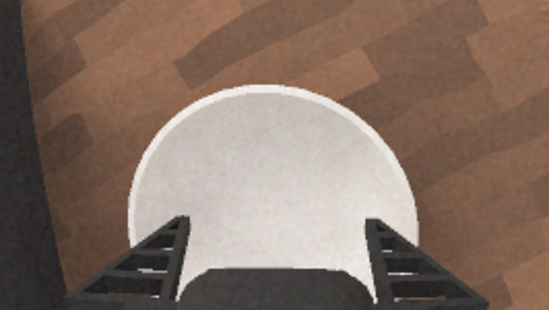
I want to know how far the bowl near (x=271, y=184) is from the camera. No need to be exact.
~230 millimeters
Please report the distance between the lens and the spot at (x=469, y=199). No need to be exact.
~219 millimeters
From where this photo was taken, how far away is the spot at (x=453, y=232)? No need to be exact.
~223 millimeters
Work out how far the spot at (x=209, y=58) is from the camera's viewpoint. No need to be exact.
~231 millimeters
